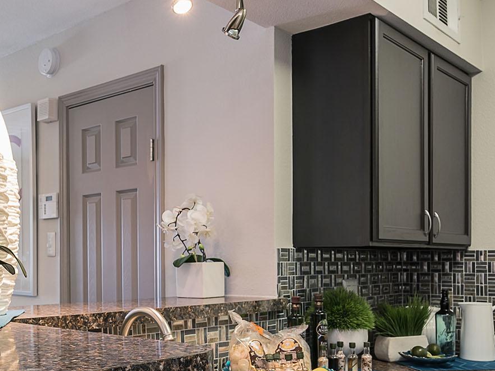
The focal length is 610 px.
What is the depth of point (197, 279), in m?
2.21
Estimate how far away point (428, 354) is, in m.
2.35
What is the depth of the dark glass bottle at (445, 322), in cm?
255.3
